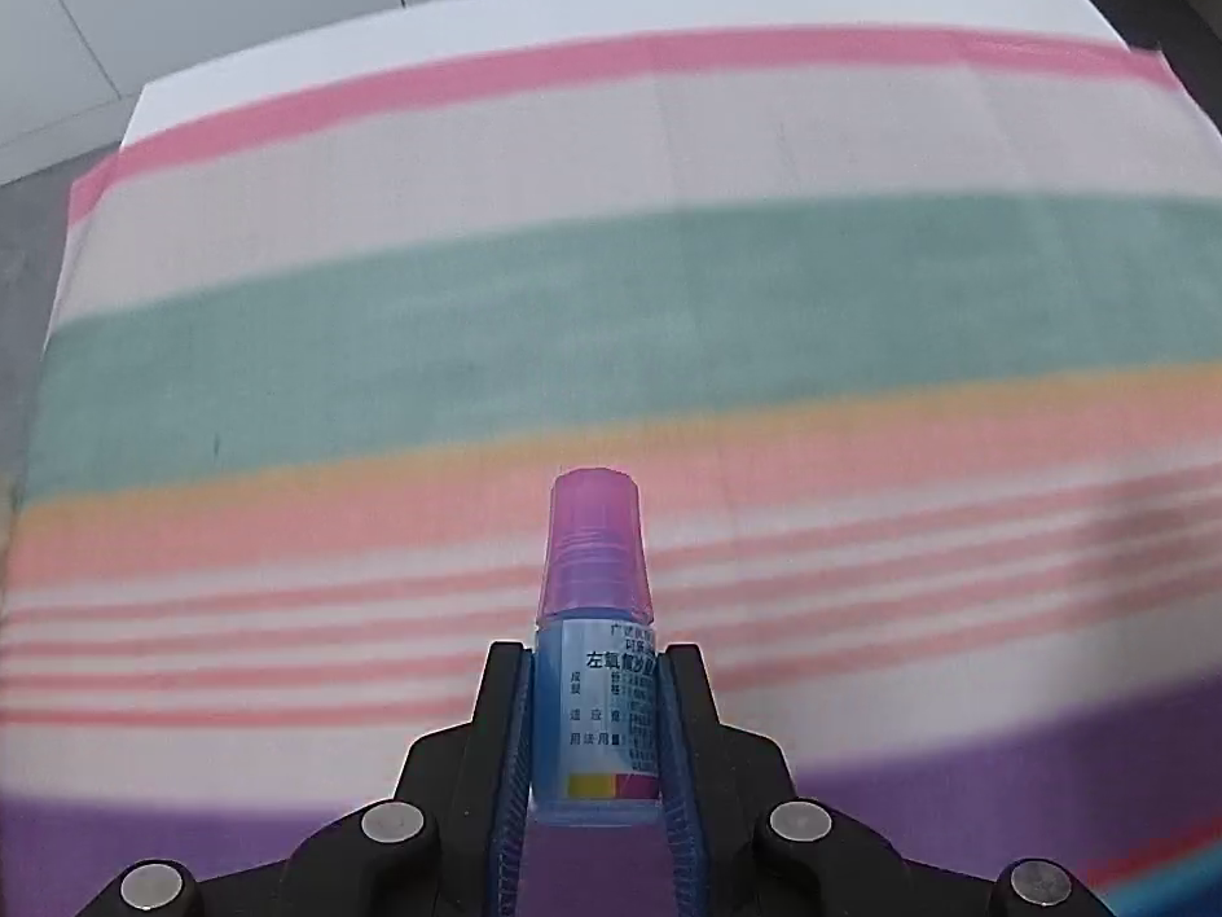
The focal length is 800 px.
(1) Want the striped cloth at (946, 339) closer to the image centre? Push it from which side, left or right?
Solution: right
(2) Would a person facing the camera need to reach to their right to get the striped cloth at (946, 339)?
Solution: no
